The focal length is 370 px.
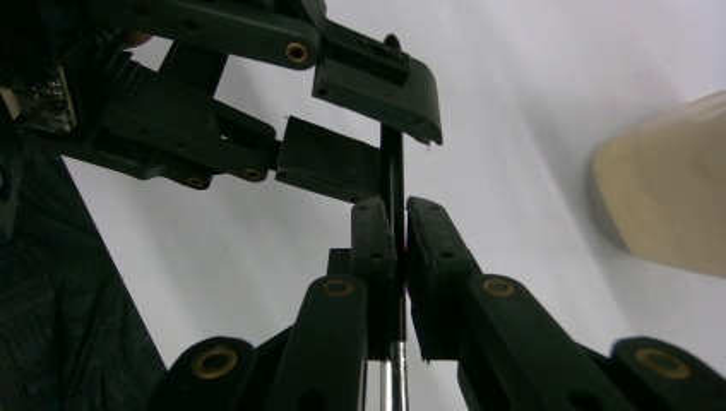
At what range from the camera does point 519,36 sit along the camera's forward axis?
23.4 centimetres

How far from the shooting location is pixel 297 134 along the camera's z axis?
0.130m

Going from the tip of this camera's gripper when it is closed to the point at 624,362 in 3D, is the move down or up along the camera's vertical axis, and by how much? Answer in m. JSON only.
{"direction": "down", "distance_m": 0.017}

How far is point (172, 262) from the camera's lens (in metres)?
0.242

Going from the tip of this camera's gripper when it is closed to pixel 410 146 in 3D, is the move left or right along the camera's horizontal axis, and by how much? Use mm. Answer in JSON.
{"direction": "right", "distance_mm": 22}

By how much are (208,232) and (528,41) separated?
238 mm

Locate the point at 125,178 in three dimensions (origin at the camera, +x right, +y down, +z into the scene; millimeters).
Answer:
(-155, -17, 242)

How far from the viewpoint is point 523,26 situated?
0.234m

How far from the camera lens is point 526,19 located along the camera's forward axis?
0.234m

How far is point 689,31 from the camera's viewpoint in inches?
9.11

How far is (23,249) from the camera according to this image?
0.296 m

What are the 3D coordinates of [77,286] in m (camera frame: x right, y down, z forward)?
(-0.238, 0.069, 0.309)

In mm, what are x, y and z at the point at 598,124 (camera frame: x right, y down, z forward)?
(149, -51, 234)

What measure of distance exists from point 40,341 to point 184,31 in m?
0.339

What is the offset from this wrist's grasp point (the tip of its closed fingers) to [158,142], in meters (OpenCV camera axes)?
(-0.072, -0.026, 0.003)

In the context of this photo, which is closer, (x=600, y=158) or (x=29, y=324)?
(x=600, y=158)

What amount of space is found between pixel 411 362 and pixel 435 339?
0.585 ft

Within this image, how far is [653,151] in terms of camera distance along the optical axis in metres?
0.176

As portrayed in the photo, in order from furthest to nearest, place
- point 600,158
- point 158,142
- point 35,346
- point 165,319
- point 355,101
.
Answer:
point 35,346 > point 165,319 > point 600,158 > point 158,142 > point 355,101

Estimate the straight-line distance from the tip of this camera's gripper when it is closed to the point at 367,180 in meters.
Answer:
0.026

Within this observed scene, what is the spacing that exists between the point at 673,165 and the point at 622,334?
12.6 centimetres

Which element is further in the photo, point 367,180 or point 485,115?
point 485,115

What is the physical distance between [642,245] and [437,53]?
165mm

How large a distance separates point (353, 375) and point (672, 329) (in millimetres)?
275

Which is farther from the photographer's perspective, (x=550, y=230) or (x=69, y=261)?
(x=69, y=261)

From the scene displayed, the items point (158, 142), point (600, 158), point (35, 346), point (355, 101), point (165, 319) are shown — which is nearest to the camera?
point (355, 101)

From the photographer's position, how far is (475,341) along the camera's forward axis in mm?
70
